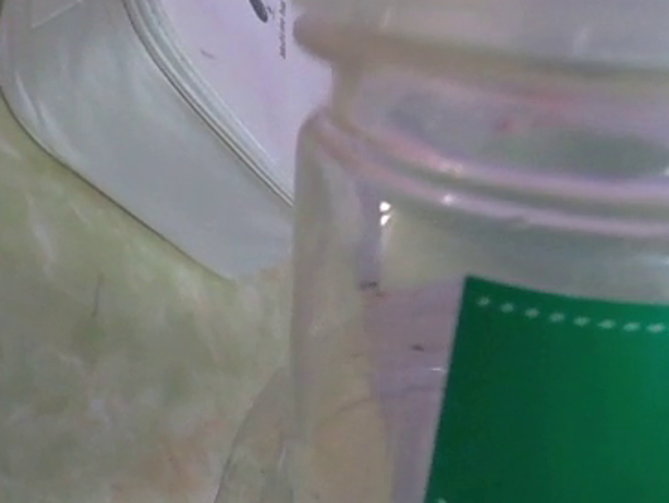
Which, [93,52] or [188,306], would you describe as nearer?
[93,52]

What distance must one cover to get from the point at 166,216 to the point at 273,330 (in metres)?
0.151

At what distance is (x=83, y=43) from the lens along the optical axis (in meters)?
0.320

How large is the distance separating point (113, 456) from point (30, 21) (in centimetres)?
20.5

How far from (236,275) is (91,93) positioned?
0.176 metres

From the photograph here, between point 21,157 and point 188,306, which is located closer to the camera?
point 21,157

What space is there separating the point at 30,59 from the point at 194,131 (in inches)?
3.18

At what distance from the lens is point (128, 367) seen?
358 mm

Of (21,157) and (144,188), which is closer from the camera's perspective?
(21,157)

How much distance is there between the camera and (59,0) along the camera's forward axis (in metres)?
0.325

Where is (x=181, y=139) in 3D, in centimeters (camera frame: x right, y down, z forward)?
(-7.5, -5.5, 35.3)

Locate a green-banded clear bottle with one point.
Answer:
(592, 415)

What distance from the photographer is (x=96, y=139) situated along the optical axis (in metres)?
0.347

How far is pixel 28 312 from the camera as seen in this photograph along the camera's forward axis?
1.012 ft

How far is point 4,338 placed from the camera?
0.292 metres

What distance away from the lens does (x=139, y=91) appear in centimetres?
32.8

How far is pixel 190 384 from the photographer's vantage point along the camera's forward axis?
0.404 metres

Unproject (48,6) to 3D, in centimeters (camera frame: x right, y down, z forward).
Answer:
(-13.1, -11.2, 32.9)
